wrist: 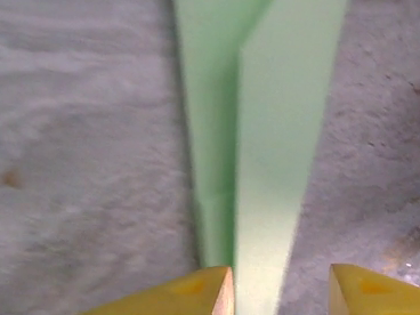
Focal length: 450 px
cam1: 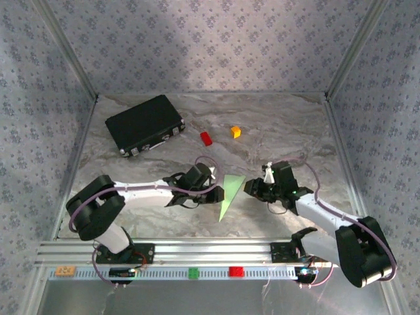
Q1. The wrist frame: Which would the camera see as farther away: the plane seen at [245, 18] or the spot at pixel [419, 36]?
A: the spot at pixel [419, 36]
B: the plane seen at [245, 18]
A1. A: the spot at pixel [419, 36]

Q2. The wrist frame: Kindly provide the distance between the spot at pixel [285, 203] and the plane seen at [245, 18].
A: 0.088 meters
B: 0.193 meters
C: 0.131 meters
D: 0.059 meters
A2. D: 0.059 meters

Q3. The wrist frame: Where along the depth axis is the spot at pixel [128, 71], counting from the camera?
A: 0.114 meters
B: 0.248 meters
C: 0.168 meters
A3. A: 0.114 meters

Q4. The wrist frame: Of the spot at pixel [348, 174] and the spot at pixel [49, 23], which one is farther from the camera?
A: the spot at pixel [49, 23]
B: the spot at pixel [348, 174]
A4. B: the spot at pixel [348, 174]

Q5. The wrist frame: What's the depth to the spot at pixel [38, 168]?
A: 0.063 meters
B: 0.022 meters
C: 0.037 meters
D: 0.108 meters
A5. D: 0.108 meters

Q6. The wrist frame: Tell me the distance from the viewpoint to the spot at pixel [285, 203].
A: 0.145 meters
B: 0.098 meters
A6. A: 0.145 meters

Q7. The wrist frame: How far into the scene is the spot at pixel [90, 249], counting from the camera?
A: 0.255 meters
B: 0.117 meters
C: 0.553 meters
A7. B: 0.117 meters

